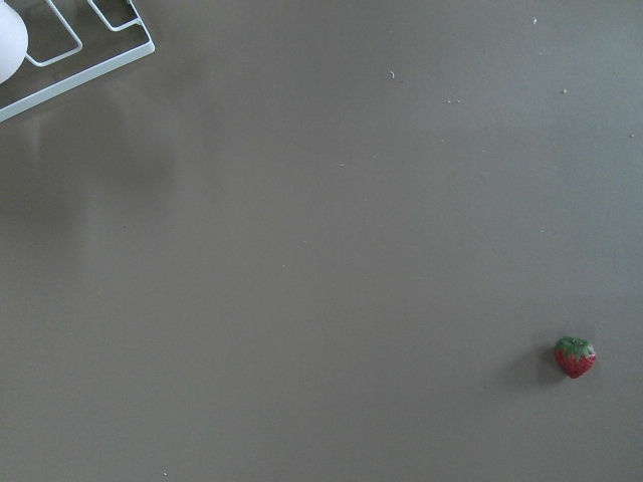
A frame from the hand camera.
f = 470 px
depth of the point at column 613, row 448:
0.413m
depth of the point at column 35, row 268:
0.393m
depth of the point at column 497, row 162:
0.449m
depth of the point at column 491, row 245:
0.434m
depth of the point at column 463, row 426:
0.404m
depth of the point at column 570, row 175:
0.453m
